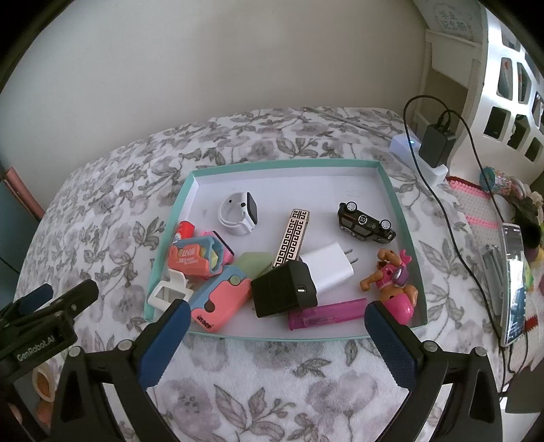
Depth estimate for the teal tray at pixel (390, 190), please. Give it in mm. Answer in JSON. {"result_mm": 247}
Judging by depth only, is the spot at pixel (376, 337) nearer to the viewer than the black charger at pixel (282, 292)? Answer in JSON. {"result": true}
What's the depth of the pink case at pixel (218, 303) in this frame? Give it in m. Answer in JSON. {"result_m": 0.192}
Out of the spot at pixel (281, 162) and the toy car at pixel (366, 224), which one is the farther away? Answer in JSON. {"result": "spot at pixel (281, 162)"}
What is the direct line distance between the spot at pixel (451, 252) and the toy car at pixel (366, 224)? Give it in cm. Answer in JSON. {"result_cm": 14.5}
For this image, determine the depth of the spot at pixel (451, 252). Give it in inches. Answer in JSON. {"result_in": 8.3}
